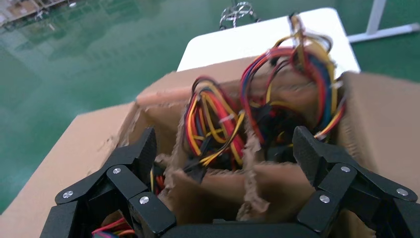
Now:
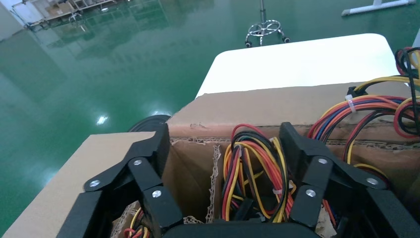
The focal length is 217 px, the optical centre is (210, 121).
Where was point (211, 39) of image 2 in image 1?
[186, 27]
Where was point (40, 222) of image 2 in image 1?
[46, 180]
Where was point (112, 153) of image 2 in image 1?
[97, 124]
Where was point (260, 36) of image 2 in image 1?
[233, 20]
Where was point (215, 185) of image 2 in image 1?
[181, 131]
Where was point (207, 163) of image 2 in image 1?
[175, 123]
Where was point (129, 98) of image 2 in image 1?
[110, 94]
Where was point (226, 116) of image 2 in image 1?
[184, 83]
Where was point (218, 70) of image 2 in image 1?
[190, 54]
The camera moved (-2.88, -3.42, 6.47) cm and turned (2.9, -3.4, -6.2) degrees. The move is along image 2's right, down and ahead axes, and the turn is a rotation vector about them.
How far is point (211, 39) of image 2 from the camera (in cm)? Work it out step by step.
In image 1: (186, 27)
Lens distortion: small
Corrected for the turn = (186, 27) rotated by (-2.9, 3.4, 6.2) degrees = (209, 39)
Parallax in x = 209 − 211 = -2 px, too small to triangulate
Depth ≈ 266.1 cm
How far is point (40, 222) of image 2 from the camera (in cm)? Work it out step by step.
In image 1: (46, 180)
Lens distortion: small
Corrected for the turn = (46, 180) rotated by (-2.9, 3.4, 6.2) degrees = (58, 172)
Parallax in y = 172 − 222 = -50 px
Pixels from centre = 172 − 121 = 51 px
Depth = (focal length × move down − pixels from centre × move ahead) / parallax = (217 × (-3.42) − 51 × 6.47) / (-50) = (-742.14 − 329.97) / (-50) = -1072.11 / (-50) = 21.4 cm
